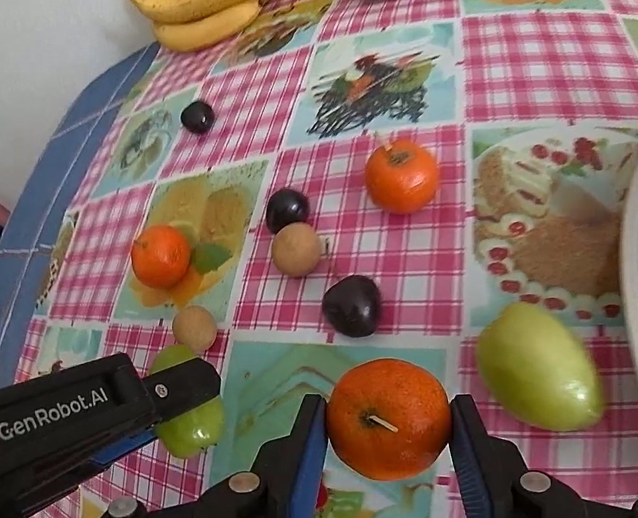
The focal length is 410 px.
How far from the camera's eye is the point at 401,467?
99 millimetres

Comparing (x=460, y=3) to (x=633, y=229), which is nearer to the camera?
(x=633, y=229)

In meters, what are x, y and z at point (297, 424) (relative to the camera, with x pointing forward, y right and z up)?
(0.097, -0.006, -0.041)

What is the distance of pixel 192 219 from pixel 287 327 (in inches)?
4.89

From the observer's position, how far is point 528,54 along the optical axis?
0.727 feet

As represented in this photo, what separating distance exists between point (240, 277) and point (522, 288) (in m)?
0.152

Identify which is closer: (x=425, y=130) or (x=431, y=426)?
(x=431, y=426)

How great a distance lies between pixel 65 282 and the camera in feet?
1.116

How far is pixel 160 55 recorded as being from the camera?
0.506 metres

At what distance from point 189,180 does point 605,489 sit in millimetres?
322

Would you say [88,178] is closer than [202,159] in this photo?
No

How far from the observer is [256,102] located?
315 millimetres

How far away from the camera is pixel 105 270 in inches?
12.16

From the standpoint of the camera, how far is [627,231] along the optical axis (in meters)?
0.120

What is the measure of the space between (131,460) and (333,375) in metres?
0.146

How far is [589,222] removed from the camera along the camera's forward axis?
15.9 centimetres

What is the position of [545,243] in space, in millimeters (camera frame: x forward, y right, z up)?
(165, 102, 9)

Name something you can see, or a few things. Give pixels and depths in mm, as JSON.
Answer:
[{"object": "pale green fruit", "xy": [539, 367], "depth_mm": 113}]
